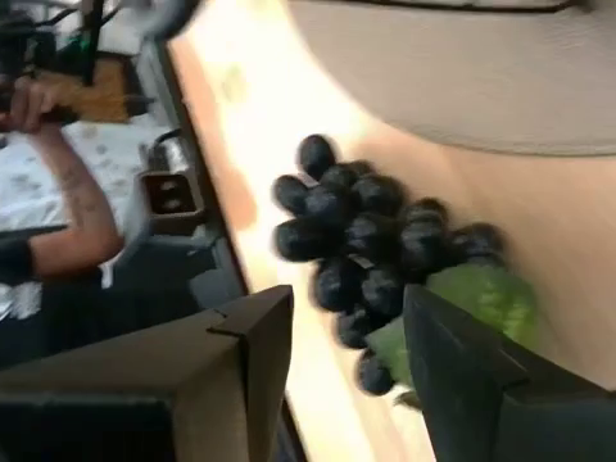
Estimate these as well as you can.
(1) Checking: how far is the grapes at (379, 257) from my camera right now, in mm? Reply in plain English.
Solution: The grapes at (379, 257) has a depth from the camera of 142 mm.
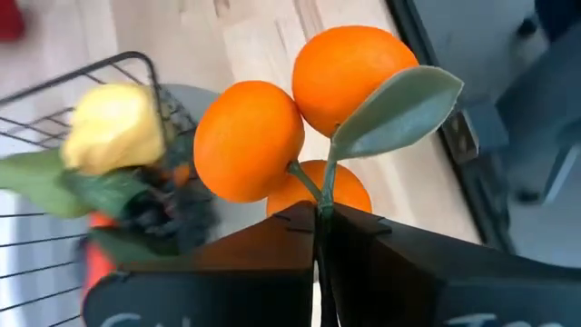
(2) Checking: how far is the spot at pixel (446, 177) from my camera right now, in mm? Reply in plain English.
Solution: The spot at pixel (446, 177) has a depth from the camera of 268 mm.
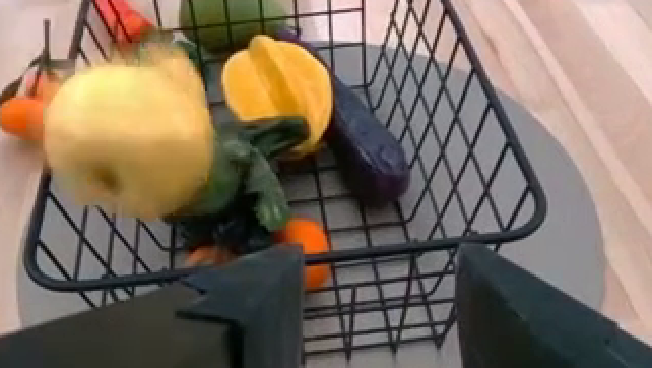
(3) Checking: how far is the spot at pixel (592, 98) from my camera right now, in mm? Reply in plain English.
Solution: The spot at pixel (592, 98) has a depth from the camera of 508 mm.
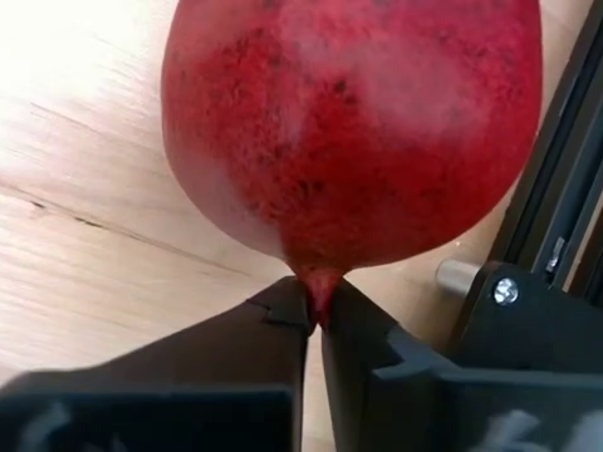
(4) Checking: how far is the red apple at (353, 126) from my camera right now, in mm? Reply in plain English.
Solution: The red apple at (353, 126) has a depth from the camera of 72 mm.
